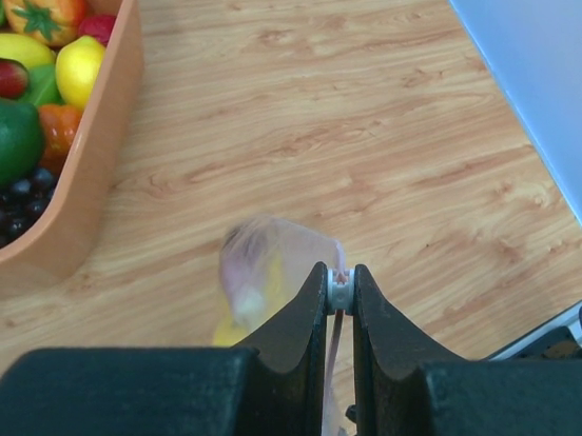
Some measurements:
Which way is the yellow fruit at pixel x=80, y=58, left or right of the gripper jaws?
left
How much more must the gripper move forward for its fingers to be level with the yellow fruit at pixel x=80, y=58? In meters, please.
0.307 metres
